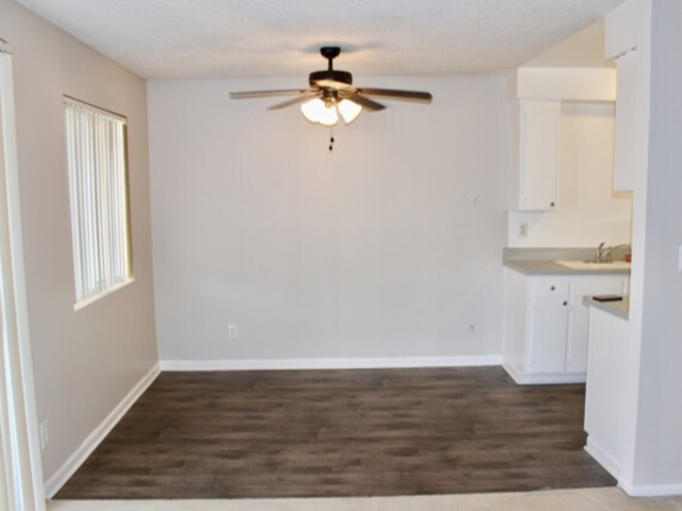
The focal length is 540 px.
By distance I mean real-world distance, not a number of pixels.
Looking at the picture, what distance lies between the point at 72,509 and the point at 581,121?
179 inches

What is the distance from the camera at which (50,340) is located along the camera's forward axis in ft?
9.54

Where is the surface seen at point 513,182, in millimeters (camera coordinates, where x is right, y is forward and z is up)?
(1461, 4568, 617)

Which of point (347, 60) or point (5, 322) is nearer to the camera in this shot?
point (5, 322)

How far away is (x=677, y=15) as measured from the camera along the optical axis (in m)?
2.57

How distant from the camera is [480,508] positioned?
2681 mm

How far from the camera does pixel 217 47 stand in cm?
360

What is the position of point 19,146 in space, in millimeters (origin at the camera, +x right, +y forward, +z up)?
(-1555, 2645, 530)

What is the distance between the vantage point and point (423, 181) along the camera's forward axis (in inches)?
184

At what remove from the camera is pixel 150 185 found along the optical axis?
4.65m

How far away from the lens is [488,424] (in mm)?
3665

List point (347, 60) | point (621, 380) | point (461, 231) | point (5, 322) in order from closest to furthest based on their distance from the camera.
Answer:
point (5, 322)
point (621, 380)
point (347, 60)
point (461, 231)

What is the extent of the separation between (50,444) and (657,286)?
3.23 meters

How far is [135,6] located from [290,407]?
9.06 ft

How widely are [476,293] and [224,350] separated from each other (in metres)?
2.30

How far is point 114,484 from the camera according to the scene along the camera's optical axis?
2.96 meters

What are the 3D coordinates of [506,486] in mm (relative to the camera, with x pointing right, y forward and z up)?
(884, 2883, -1238)

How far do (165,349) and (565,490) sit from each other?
3412 mm

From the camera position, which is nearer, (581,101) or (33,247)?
(33,247)

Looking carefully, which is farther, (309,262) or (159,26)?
(309,262)

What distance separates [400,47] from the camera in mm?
3617

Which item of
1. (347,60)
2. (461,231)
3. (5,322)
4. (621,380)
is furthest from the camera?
(461,231)

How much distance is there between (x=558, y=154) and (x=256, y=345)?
3057 millimetres
